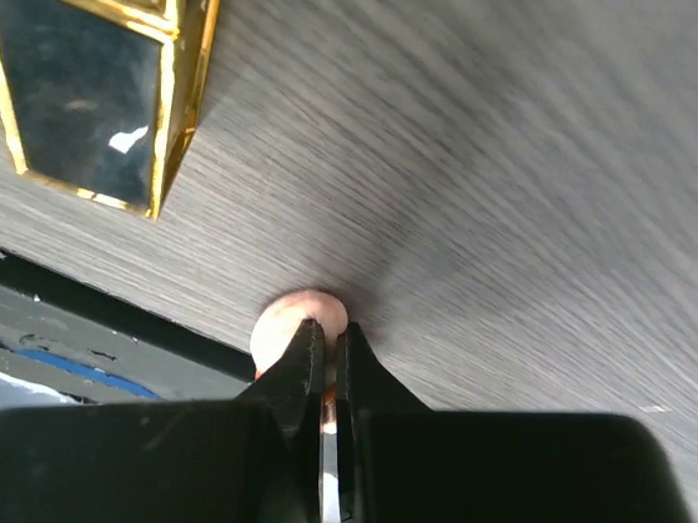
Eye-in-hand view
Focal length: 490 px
**Which lies at a shorter distance from the camera: the pink compact located at (296, 313) or the tabletop located at (503, 155)? Reply in plain English.**
The tabletop, by the look of it.

**Can you tell how far the point at (688, 217) is from the camera? I need it in metres. Reply in plain English.**
0.095 m or so.

**Out of the point at (266, 201) and the point at (470, 110), which one is the farther away? Reply in plain English.**
The point at (266, 201), by depth.

**Give me the range from the camera to the point at (634, 31). I need it in metres. Reply in plain English.**
That's 0.067 m.

